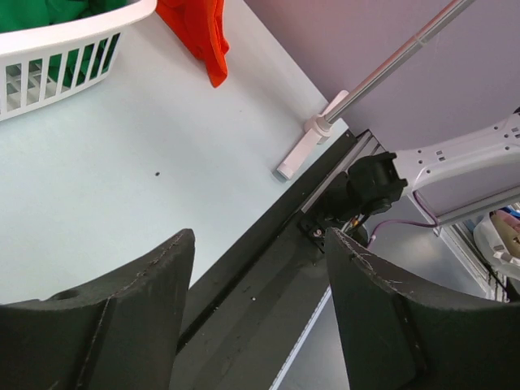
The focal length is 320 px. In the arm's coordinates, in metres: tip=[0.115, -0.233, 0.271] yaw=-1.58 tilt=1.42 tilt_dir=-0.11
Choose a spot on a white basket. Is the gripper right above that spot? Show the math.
White basket: pixel (28, 50)
Going straight down, the gripper lands at: (131, 315)
Error right in the picture ≈ -0.146 m
Error up in the picture ≈ 0.177 m
Picture right, in the arm's axes = (cos(yaw), sin(yaw)) = (cos(-1.58), sin(-1.58)) = (-0.009, -1.000)
Picture up, in the arm's axes = (-sin(yaw), cos(yaw)) = (1.000, -0.009)
Move = error right * picture right + error up * picture up = -0.146 * (-0.009, -1.000) + 0.177 * (1.000, -0.009) = (0.178, 0.144) m
New position = tip + move = (0.115, -0.233) + (0.178, 0.144) = (0.293, -0.089) m
Distance to move = sqrt(0.178^2 + 0.144^2) = 0.229 m
Lined up (within 0.02 m)? 0.229 >= 0.02, so no
